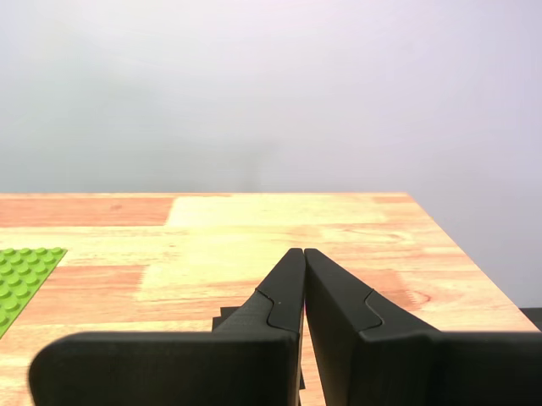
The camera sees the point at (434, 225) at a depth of 18.0 inches.
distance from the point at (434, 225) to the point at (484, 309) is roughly 6.0 inches
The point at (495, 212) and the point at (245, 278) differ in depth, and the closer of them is the point at (245, 278).
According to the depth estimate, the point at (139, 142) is 38.8 inches from the camera.
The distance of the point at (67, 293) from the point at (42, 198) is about 8.9 inches.
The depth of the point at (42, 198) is 18.7 inches.
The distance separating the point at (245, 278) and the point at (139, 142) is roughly 30.9 inches.
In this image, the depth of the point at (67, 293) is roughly 12.5 inches.
